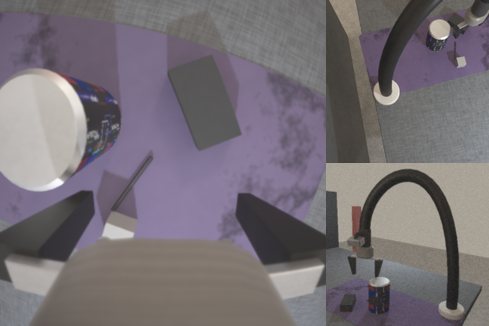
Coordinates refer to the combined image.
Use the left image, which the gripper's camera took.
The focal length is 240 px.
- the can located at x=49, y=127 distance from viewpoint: 119 millimeters
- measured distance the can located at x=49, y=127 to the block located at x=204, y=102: 128 millimeters
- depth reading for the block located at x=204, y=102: 195 millimeters
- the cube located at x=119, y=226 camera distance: 222 millimeters
